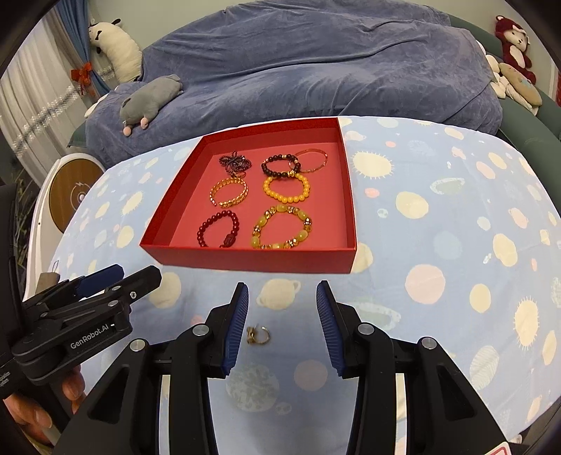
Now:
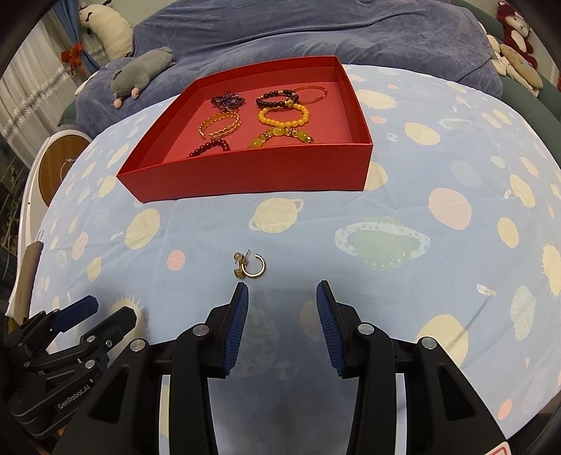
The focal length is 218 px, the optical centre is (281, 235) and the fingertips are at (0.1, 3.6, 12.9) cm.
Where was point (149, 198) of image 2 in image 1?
[169, 263]
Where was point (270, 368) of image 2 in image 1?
[272, 406]
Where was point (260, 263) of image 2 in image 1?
[265, 334]
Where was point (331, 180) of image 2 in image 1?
[323, 268]
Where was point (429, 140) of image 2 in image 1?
[418, 211]
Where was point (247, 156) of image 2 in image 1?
[255, 253]
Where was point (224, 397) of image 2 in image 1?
[237, 426]
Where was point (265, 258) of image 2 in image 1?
[269, 330]
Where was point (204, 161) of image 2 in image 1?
[219, 252]
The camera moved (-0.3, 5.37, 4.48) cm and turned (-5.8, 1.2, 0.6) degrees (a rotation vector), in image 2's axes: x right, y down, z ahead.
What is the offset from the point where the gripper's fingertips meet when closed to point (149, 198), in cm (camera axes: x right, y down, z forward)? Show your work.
In image 1: (169, 263)
Lens distortion: too large to triangulate
Depth ≈ 20.6 cm
Right of the camera ≈ -14.7 cm
Down from the camera ≈ -4.1 cm
Offset = (right, down, depth) − fingertips = (-14.7, -4.1, 20.6) − (0.1, 3.6, 12.9) = (-14.8, -7.7, 7.7) cm
If I closed now, would that point be between the fingertips? no
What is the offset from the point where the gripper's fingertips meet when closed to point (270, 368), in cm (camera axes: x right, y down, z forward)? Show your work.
In image 1: (272, 406)
Lens distortion: too large to triangulate
Depth ≈ 11.9 cm
Right of the camera ≈ -0.7 cm
Down from the camera ≈ 8.4 cm
Offset = (right, down, depth) − fingertips = (-0.7, 8.4, 11.9) − (0.1, 3.6, 12.9) = (-0.8, 4.8, -1.0) cm
If I closed now, would that point be between the fingertips? no
